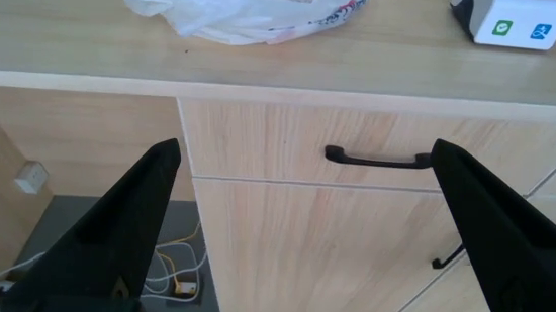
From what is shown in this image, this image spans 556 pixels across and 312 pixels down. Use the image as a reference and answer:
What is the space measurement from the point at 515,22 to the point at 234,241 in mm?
488

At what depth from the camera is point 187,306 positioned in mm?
1075

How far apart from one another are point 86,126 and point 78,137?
0.06 m

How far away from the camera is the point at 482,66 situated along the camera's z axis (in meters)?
0.37

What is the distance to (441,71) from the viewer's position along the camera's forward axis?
35.8cm

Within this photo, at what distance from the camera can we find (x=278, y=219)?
1.631ft

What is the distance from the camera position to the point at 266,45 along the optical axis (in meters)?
0.37

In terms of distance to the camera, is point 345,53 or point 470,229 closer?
point 470,229

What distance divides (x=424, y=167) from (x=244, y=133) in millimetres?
211

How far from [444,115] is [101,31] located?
37.7 cm

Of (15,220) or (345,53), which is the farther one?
(15,220)

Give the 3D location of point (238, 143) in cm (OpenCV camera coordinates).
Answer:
(-4.4, -1.3, 37.6)

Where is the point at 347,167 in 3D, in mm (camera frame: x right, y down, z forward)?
(84, 14, 402)

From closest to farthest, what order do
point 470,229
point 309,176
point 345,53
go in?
point 470,229 < point 345,53 < point 309,176

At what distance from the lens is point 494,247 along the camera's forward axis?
9.1 cm

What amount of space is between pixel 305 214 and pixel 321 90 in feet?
0.73

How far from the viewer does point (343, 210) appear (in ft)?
1.56

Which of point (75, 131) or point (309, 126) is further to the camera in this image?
point (75, 131)

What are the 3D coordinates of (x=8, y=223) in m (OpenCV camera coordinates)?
(-0.847, 0.213, 1.058)

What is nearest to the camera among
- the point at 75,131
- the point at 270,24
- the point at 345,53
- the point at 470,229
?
the point at 470,229

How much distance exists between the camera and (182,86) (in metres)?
0.32

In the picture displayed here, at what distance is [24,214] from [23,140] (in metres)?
0.26

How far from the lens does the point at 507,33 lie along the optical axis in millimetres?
391
